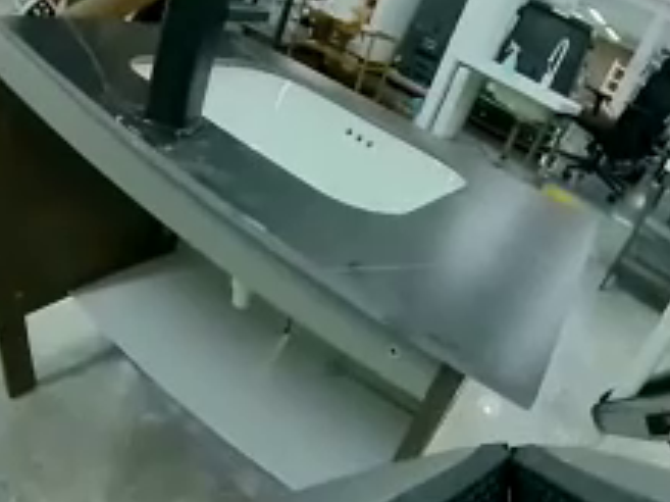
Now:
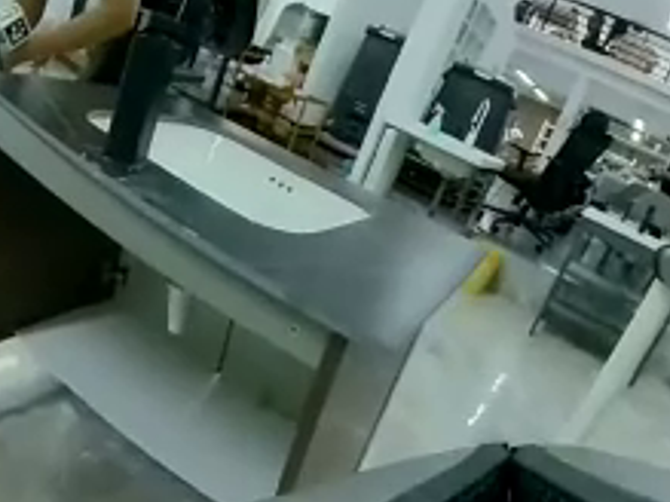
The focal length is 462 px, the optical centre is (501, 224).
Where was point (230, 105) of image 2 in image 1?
[296, 41]
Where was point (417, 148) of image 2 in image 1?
[490, 88]
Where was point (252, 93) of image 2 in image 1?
[318, 28]
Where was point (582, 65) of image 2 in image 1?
[660, 5]
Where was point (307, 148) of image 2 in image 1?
[375, 86]
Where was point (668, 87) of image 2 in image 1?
out of view
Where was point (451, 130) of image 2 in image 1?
[526, 70]
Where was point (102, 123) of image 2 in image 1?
[146, 73]
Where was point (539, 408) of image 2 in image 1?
[606, 370]
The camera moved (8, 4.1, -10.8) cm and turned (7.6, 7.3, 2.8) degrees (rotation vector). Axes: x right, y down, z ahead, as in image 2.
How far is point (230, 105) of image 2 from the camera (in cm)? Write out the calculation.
In image 1: (296, 41)
Lens distortion: too large to triangulate
Depth by eye ≈ 297.3 cm
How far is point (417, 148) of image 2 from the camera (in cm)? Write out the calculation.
In image 1: (490, 88)
Lens distortion: small
With the camera's turn undone = (490, 88) rotated by (-7.6, -7.3, -2.8) degrees = (427, 153)
Shift in x = 427 - 417 = 10 px
Pixels from centre = 427 - 501 = -74 px
Depth = (focal length × move right - pixels from centre × move ahead) / shift = (462 × 8 - (-74) × (-10.8)) / 10 = (3696 - 799.2) / 10 = 2896.8 / 10 = 289.7 cm
